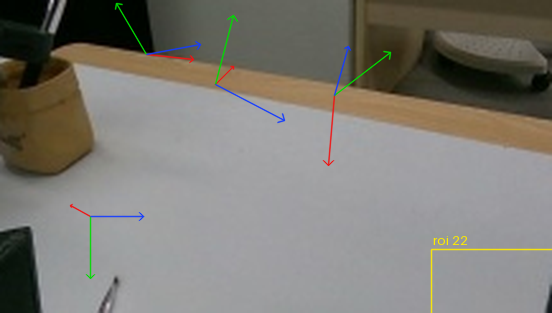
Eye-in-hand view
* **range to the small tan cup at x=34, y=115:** 16.5 in
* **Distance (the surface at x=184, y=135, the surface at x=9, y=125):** 5.6 in
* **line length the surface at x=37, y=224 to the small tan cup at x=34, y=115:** 3.5 in
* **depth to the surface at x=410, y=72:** 81.8 in
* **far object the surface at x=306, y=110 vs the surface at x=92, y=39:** the surface at x=92, y=39
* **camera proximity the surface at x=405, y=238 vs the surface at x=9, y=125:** the surface at x=405, y=238
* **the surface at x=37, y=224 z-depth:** 15.2 in
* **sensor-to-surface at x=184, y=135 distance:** 19.2 in
